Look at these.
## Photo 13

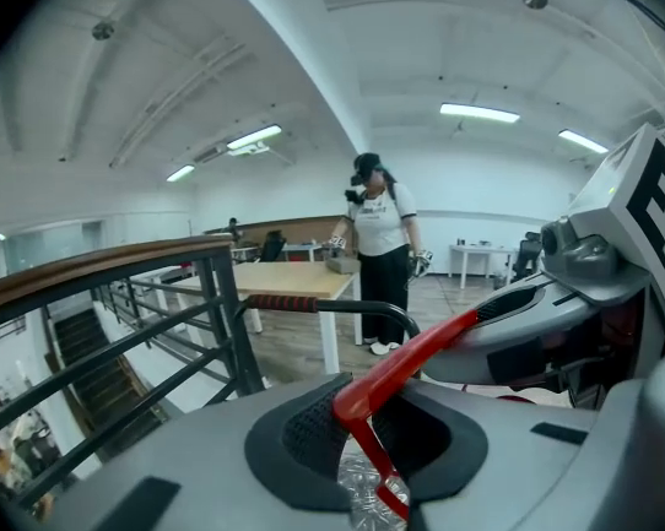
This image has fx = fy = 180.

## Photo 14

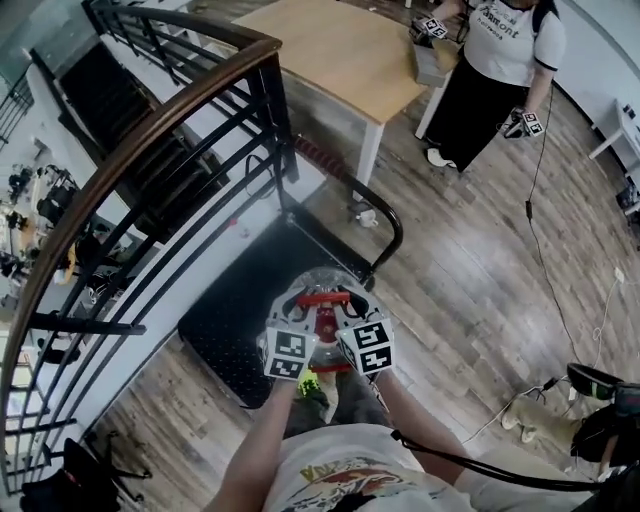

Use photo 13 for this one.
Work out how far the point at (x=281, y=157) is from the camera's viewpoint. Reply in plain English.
Measured from the camera, the point at (x=281, y=157) is 3.82 meters away.
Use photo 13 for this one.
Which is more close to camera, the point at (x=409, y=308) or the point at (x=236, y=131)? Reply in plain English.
Comparing the point at (x=409, y=308) and the point at (x=236, y=131), the smaller distance from the camera belongs to the point at (x=409, y=308).
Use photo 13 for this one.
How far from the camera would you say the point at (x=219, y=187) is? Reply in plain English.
As far as I can tell, the point at (x=219, y=187) is 5.01 meters from the camera.
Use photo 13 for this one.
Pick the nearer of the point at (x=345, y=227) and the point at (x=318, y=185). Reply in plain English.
Measured from the camera, the closer of the point at (x=345, y=227) and the point at (x=318, y=185) is the point at (x=345, y=227).
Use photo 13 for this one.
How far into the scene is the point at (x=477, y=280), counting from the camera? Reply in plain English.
The z-distance from the camera to the point at (x=477, y=280) is 3.20 meters.
